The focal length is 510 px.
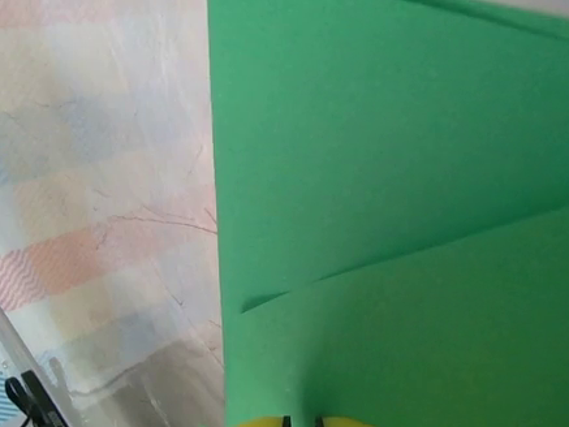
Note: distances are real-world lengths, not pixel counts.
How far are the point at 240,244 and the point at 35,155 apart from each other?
5.31 inches

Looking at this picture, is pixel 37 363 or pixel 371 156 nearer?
pixel 371 156

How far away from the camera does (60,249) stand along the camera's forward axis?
0.219 meters

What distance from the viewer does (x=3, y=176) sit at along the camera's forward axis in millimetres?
260

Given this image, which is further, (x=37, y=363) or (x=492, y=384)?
(x=37, y=363)

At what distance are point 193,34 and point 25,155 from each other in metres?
0.150

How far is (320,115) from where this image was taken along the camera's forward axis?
69 millimetres

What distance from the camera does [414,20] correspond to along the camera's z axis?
0.178ft

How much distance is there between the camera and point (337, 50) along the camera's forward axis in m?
0.064

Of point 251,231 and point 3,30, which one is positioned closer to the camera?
point 251,231

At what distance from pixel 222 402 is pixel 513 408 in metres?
0.091

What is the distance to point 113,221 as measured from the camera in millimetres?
152

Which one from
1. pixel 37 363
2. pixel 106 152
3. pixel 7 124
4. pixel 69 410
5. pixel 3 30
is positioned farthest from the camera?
pixel 37 363

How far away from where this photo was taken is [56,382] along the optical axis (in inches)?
15.21

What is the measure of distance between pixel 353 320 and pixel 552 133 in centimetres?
4.0

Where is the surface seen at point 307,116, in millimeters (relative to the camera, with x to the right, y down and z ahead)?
(3, -13, 72)

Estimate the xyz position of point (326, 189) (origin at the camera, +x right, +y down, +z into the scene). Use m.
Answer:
(0.006, -0.003, 0.073)

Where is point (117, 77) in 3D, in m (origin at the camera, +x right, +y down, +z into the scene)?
(-0.037, -0.030, 0.117)

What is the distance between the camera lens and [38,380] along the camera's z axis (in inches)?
18.95

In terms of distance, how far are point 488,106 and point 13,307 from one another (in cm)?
45.2

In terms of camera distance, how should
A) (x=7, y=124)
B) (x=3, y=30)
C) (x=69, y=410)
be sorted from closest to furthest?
(x=3, y=30)
(x=7, y=124)
(x=69, y=410)

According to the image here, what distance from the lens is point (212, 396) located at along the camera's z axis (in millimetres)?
138

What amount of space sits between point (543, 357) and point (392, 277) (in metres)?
0.021
